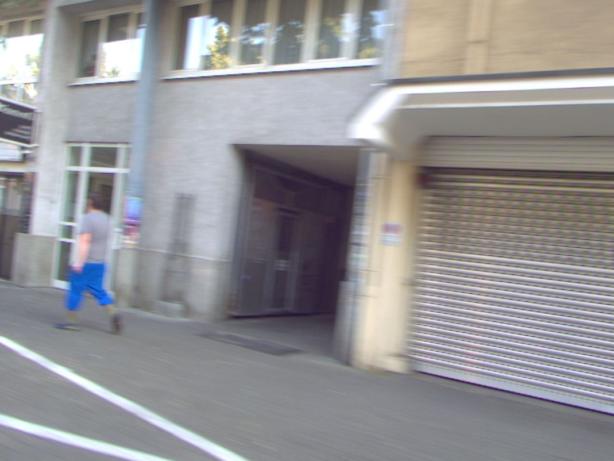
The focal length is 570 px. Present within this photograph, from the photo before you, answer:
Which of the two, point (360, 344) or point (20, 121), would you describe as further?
point (20, 121)

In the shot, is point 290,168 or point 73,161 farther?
point 73,161

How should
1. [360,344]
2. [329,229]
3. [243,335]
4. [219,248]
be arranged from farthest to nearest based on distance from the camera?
[329,229] > [219,248] > [243,335] > [360,344]

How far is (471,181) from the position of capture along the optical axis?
7299mm

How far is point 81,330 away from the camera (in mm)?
7600

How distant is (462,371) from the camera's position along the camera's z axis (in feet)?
23.4

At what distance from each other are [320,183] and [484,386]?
6.27 m

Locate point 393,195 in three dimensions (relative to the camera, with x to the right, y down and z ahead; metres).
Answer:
(1.13, -0.43, 7.41)

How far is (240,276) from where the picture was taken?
10.0m

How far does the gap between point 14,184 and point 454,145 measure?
9.83 meters

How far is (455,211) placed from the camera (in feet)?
29.3

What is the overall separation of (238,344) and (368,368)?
190 cm

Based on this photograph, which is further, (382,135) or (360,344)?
(360,344)

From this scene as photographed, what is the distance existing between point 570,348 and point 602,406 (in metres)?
0.69

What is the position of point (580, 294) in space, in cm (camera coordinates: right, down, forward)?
(319, 72, 651)

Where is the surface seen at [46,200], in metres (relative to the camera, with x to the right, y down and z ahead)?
(-5.27, -0.57, 11.63)

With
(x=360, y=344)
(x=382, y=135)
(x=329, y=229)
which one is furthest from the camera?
(x=329, y=229)

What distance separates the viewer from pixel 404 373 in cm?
719

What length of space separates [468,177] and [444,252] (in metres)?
0.98

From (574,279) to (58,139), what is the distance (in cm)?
996

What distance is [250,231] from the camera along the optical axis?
1015cm

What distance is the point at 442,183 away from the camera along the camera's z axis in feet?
24.7

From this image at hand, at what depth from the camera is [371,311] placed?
735 centimetres
